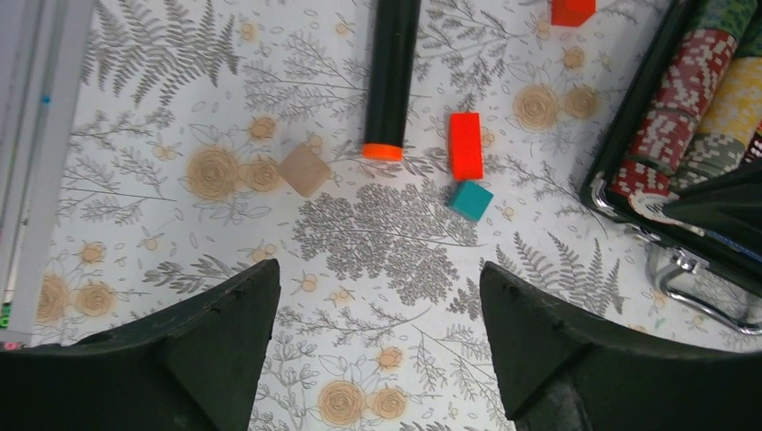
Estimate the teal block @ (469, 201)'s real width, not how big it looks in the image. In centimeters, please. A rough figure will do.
About 3 centimeters.
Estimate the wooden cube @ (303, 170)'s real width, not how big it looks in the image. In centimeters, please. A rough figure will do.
About 3 centimeters.
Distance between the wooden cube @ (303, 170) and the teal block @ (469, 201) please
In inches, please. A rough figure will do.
approx 5 inches
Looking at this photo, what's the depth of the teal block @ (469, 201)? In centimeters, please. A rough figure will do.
It's 31 centimeters away.
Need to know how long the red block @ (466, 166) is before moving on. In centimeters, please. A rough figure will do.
I'd say 5 centimeters.
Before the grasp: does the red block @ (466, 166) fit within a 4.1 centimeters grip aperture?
Yes
